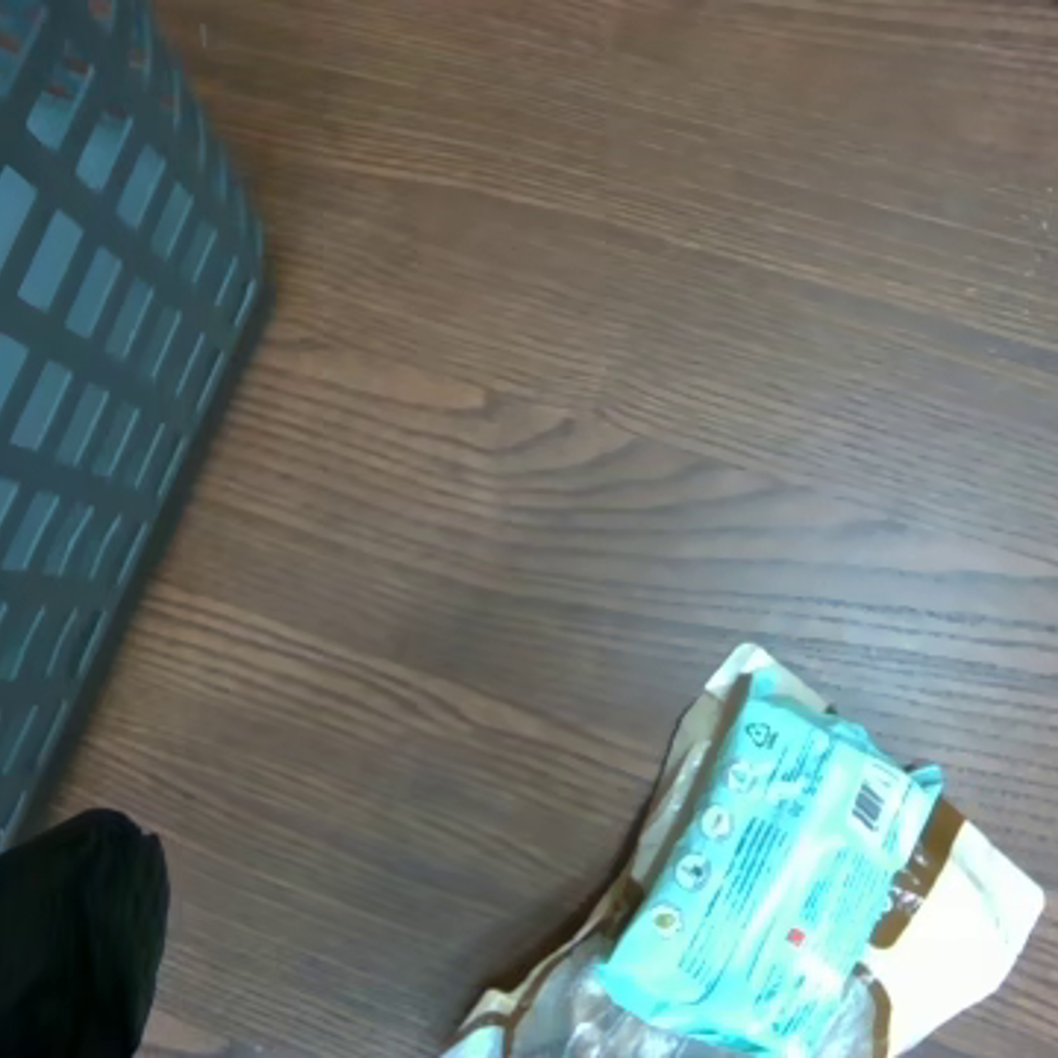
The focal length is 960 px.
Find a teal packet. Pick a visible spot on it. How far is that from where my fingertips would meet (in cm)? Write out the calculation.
Where the fingertips would meet: at (599, 870), depth ≈ 9.5 cm
Teal packet: at (739, 950), depth ≈ 33.0 cm
Forward = object depth - fingertip depth = 33.0 - 9.5 = 23.5 cm
Right of the fingertips ≈ 4.6 cm
Down from the fingertips ≈ 11.1 cm
Distance = √(forward² + right² + down²) = √(23.5² + 4.6² + 11.1²) = 26.4 cm
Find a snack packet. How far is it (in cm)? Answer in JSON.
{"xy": [818, 912], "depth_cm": 33.2}
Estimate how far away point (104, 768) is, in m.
0.40
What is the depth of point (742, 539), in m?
0.40
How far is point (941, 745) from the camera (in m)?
0.39
